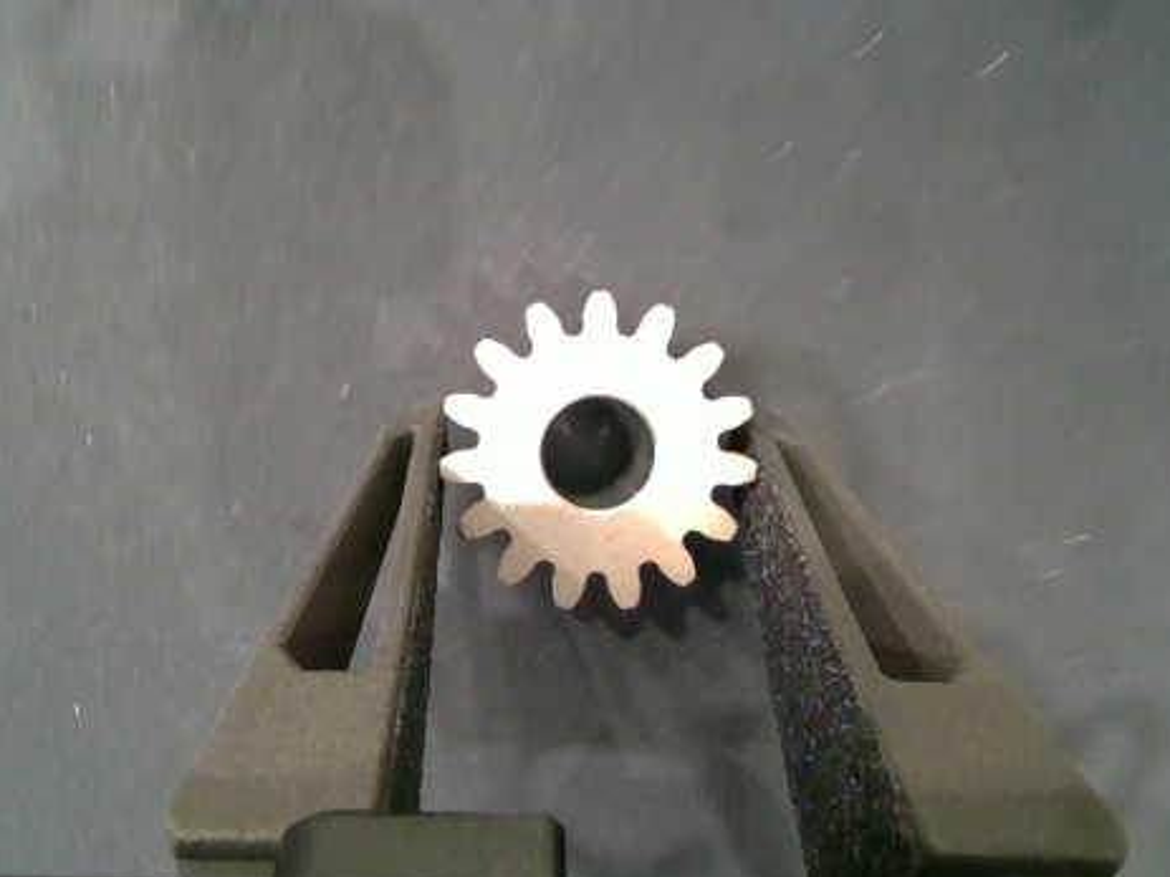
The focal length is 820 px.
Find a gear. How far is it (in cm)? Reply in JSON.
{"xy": [595, 526], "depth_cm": 11.0}
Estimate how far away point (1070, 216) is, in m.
0.14
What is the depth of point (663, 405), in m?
0.11
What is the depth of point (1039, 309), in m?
0.14
